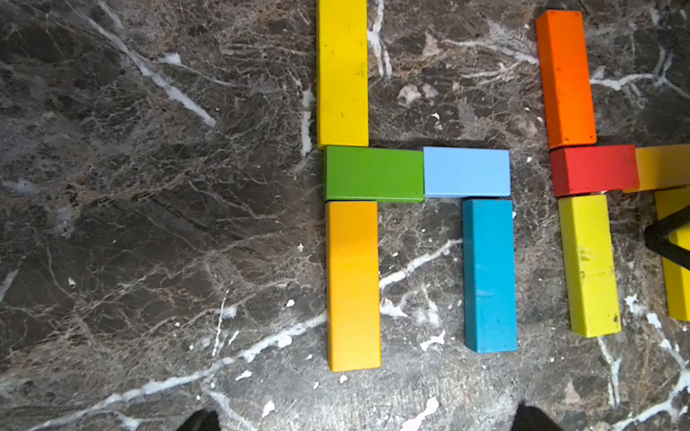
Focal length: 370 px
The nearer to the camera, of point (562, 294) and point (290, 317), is point (290, 317).
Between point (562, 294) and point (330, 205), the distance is 18 cm.
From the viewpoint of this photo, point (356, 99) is 22 cm away.
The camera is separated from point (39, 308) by 20 cm.
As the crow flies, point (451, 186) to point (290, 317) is 12 cm.
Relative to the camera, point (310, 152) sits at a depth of 23 cm.
